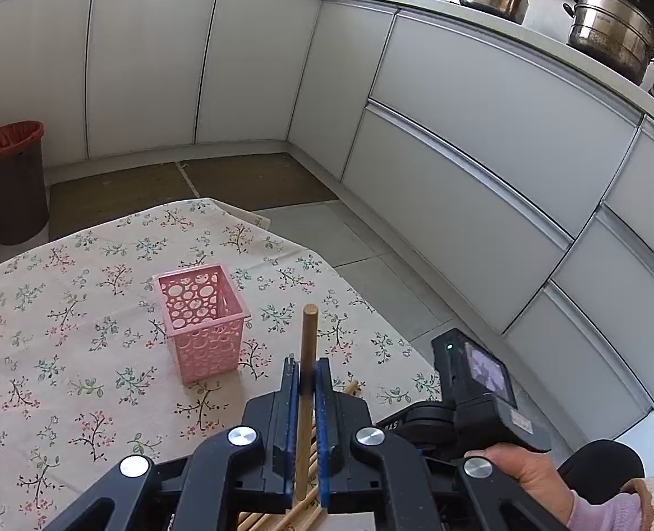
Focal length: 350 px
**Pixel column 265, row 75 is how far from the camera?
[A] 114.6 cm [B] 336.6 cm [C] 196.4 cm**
[A] 114.6 cm

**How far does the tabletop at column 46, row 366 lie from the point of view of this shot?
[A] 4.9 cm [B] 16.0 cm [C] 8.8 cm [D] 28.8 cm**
[D] 28.8 cm

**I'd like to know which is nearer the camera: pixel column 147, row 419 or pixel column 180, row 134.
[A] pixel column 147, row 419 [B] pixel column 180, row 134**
[A] pixel column 147, row 419

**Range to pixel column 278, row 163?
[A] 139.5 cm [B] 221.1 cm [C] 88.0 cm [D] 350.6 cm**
[A] 139.5 cm

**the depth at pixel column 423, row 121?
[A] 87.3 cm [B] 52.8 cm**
[A] 87.3 cm

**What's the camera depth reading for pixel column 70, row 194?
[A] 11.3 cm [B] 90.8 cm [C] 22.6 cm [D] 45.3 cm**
[B] 90.8 cm

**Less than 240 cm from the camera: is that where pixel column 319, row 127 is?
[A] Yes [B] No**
[A] Yes

